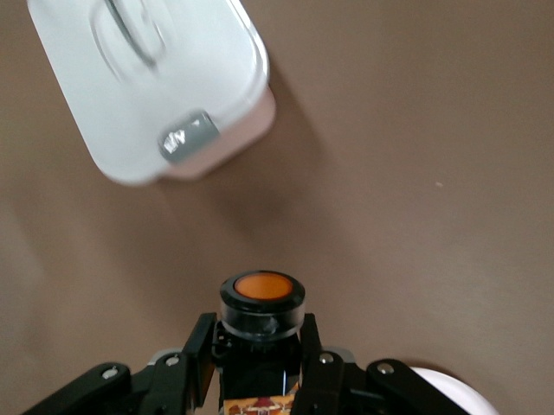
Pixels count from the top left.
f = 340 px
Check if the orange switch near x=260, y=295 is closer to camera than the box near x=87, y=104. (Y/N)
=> Y
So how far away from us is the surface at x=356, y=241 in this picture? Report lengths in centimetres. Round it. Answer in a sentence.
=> Its depth is about 45 centimetres.
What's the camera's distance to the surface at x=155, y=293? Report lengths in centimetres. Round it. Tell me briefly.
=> Estimated at 52 centimetres.
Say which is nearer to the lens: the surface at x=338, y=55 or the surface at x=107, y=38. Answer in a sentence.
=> The closer one is the surface at x=107, y=38.
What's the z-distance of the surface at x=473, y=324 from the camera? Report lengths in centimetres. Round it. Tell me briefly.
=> About 41 centimetres from the camera.
